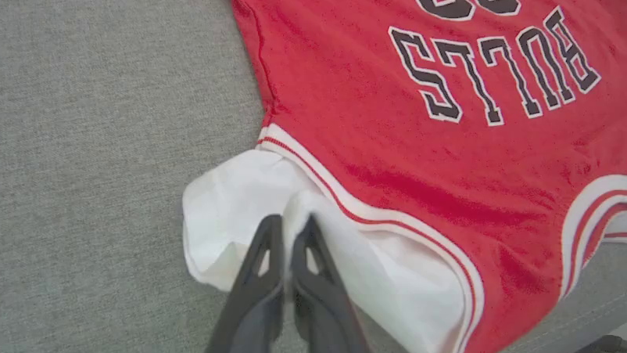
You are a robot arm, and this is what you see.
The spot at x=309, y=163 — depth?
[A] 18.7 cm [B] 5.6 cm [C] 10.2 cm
A
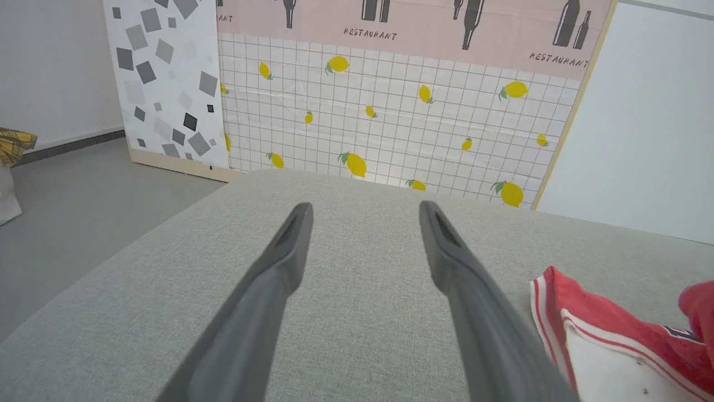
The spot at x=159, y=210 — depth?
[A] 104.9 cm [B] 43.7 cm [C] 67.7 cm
A
